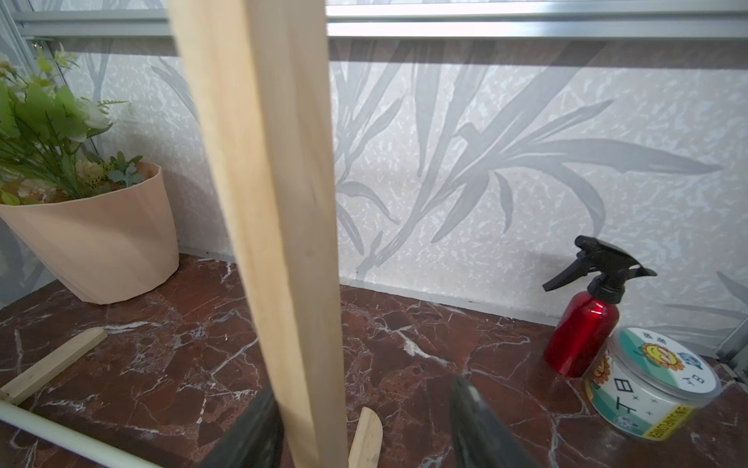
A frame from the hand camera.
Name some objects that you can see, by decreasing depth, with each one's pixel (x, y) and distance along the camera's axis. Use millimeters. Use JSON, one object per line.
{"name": "red spray bottle", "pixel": [591, 315], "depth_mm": 316}
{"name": "round tin can", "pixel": [646, 384], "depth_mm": 274}
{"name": "wooden stick", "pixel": [365, 451], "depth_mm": 269}

